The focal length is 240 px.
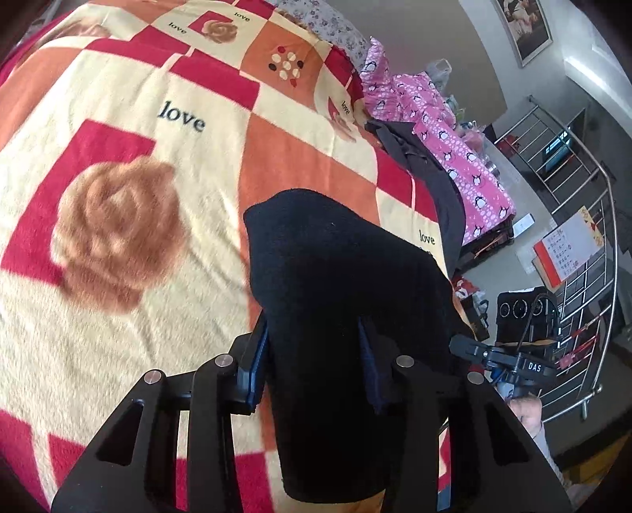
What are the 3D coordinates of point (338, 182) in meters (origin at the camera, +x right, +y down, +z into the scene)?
(0.037, -0.109, 0.340)

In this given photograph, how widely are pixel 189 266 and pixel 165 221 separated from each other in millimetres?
40

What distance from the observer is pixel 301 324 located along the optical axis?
10.1 cm

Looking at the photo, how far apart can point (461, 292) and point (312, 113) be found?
1.77 metres

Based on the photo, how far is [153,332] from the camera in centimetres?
10.9

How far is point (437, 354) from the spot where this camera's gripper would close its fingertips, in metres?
0.10

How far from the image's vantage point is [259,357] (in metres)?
0.08

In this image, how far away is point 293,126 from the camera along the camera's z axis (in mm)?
297

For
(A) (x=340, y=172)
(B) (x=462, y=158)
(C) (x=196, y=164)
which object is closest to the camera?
(C) (x=196, y=164)

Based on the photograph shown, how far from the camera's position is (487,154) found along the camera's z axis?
1.60m

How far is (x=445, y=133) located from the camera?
3.136 ft

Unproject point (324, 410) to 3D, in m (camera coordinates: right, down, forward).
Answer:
(0.005, 0.065, 0.089)

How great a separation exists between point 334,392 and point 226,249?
5.04 inches

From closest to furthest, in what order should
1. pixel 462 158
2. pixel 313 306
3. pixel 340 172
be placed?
pixel 313 306 < pixel 340 172 < pixel 462 158

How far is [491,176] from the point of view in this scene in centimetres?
79.8

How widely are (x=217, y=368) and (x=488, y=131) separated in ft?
8.87

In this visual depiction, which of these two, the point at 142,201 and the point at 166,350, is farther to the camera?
the point at 142,201

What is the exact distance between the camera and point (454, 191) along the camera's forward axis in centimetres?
78.2

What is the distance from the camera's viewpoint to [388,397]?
0.07m

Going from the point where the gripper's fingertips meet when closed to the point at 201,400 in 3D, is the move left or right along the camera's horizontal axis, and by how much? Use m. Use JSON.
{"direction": "left", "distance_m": 0.033}

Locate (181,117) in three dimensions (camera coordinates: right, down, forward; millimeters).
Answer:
(-134, -143, 191)

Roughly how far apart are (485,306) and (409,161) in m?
1.39

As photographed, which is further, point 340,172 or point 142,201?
point 340,172

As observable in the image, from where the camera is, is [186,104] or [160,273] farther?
[186,104]

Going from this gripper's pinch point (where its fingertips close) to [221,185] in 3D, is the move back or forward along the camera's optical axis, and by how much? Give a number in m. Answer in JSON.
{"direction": "forward", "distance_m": 0.073}

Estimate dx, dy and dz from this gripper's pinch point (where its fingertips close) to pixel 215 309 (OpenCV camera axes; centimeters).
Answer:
(-6.2, -0.2, 1.3)

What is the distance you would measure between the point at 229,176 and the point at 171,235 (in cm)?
9.3
